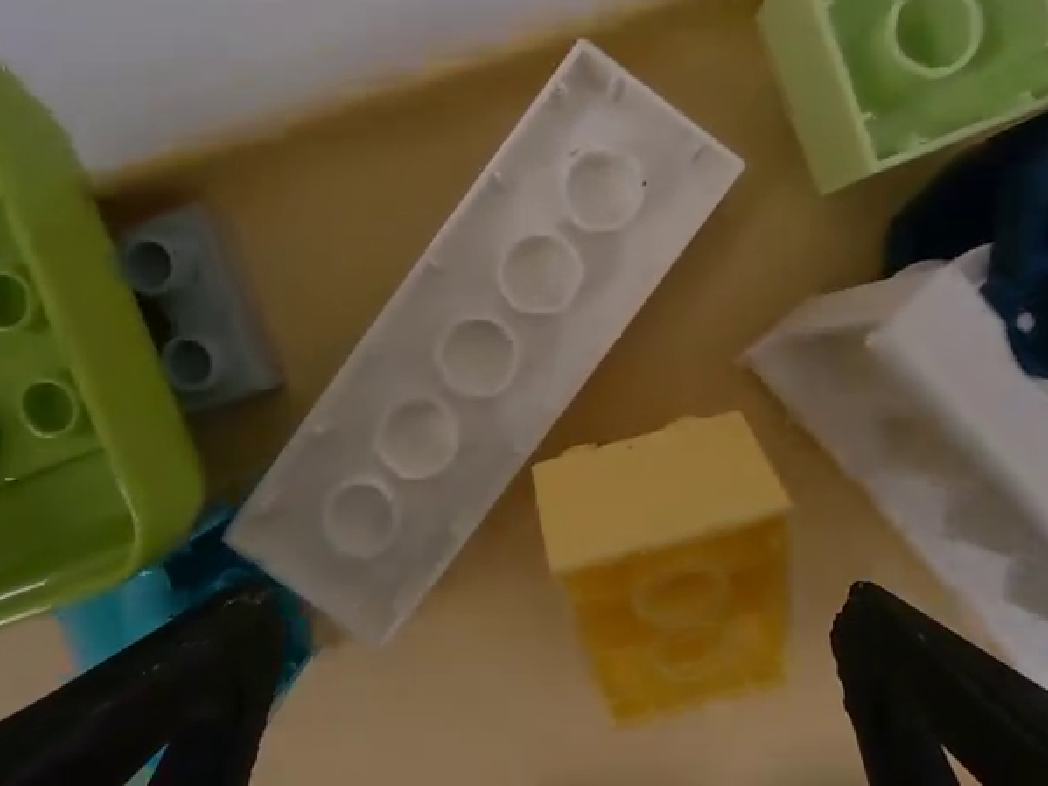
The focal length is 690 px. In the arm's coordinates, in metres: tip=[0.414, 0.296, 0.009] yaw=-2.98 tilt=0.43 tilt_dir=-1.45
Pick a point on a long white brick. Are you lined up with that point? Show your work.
Long white brick: at (476, 349)
Spot straight below the gripper: (555, 618)
Error right in the image ~ -0.012 m
Error up in the image ~ 0.038 m
Image right, in the arm's axes = (cos(yaw), sin(yaw)) = (cos(-2.98), sin(-2.98)) = (-0.987, -0.161)
Image up, in the arm's axes = (-sin(yaw), cos(yaw)) = (0.161, -0.987)
Move = error right * image right + error up * image up = -0.012 * (-0.987, -0.161) + 0.038 * (0.161, -0.987) = (0.018, -0.036) m
New position = tip + move = (0.414, 0.296) + (0.018, -0.036) = (0.432, 0.260) m
Length of the move = sqrt(0.018**2 + (-0.036)**2) = 0.040 m
Lined up (within 0.02 m)? 0.040 >= 0.02, so no
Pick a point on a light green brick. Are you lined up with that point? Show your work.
Light green brick: at (931, 51)
Spot straight below the gripper: (555, 618)
Error right in the image ~ 0.055 m
Error up in the image ~ 0.080 m
Image right, in the arm's axes = (cos(yaw), sin(yaw)) = (cos(-2.98), sin(-2.98)) = (-0.987, -0.161)
Image up, in the arm's axes = (-sin(yaw), cos(yaw)) = (0.161, -0.987)
Move = error right * image right + error up * image up = 0.055 * (-0.987, -0.161) + 0.080 * (0.161, -0.987) = (-0.041, -0.088) m
New position = tip + move = (0.414, 0.296) + (-0.041, -0.088) = (0.373, 0.208) m
Length of the move = sqrt((-0.041)**2 + (-0.088)**2) = 0.097 m
Lined up (within 0.02 m)? 0.097 >= 0.02, so no
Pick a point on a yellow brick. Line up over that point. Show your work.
Yellow brick: at (686, 603)
Spot straight below the gripper: (555, 618)
Error right in the image ~ 0.018 m
Error up in the image ~ 0.001 m
Image right, in the arm's axes = (cos(yaw), sin(yaw)) = (cos(-2.98), sin(-2.98)) = (-0.987, -0.161)
Image up, in the arm's axes = (-sin(yaw), cos(yaw)) = (0.161, -0.987)
Move = error right * image right + error up * image up = 0.018 * (-0.987, -0.161) + 0.001 * (0.161, -0.987) = (-0.018, -0.004) m
New position = tip + move = (0.414, 0.296) + (-0.018, -0.004) = (0.396, 0.292) m
Length of the move = sqrt((-0.018)**2 + (-0.004)**2) = 0.018 m
Lined up to begin with (within 0.02 m)? 0.018 < 0.02, so yes
